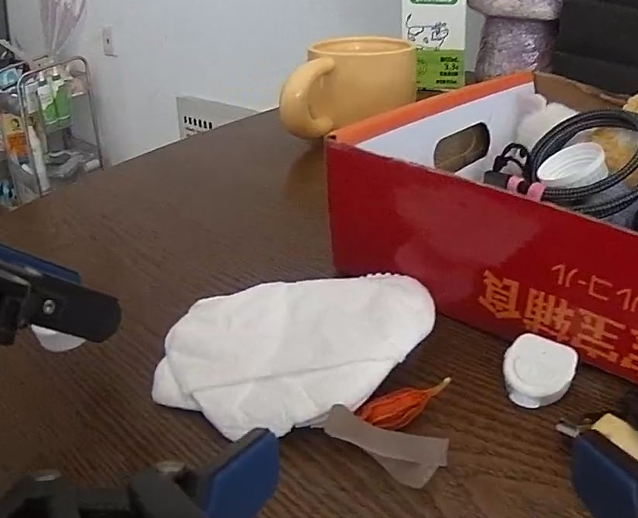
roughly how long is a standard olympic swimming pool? about 50 metres
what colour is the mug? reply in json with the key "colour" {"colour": "yellow"}
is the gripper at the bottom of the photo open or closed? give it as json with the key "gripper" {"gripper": "open"}
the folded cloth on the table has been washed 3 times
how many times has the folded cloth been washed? it has been washed 3 times.
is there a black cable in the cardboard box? yes, there is
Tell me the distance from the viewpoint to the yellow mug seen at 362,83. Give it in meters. 0.453
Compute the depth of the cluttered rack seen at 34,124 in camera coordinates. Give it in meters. 1.591
